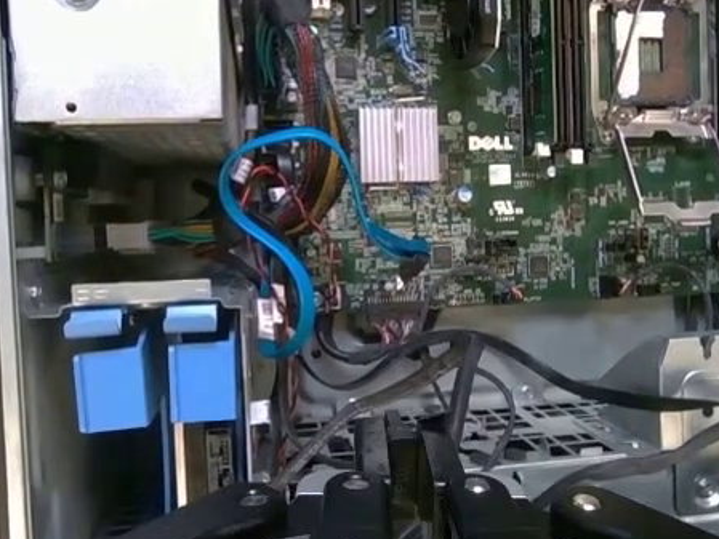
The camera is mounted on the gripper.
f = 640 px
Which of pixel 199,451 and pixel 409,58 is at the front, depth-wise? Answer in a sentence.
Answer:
From the camera's viewpoint, the closer of pixel 199,451 and pixel 409,58 is pixel 199,451.
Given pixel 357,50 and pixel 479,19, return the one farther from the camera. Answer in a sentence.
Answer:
Given pixel 357,50 and pixel 479,19, the farther one from the lens is pixel 357,50.
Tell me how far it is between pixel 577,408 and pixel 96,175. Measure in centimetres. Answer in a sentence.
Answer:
Taking depth into account, pixel 577,408 and pixel 96,175 are 28.4 centimetres apart.
